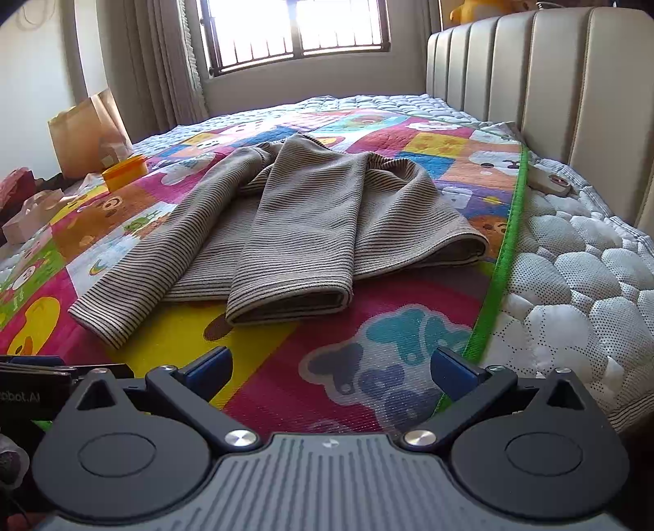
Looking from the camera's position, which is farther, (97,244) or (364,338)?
(97,244)

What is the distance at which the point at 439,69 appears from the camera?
3.207ft

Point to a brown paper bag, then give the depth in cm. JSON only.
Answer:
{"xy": [88, 131], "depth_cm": 82.4}

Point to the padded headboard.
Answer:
(572, 94)

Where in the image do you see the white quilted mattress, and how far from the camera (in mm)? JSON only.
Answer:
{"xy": [581, 286], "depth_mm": 205}

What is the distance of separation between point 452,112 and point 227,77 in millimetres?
1891

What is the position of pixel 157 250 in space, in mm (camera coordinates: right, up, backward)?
(-162, 24, -253)

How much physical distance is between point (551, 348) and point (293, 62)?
2.35 meters

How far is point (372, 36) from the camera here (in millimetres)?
1737

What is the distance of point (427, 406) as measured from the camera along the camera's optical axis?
153mm

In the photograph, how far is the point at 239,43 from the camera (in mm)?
1784

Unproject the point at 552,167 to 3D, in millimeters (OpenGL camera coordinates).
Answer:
(391, 194, -409)

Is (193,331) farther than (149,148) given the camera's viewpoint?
No

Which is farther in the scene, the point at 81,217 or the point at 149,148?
the point at 149,148

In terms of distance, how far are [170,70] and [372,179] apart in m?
2.37

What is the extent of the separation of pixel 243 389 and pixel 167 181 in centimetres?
47.3

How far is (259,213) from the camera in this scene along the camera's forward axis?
0.31m

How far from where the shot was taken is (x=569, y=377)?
6.7 cm

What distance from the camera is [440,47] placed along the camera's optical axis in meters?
0.91

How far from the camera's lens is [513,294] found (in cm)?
20.9
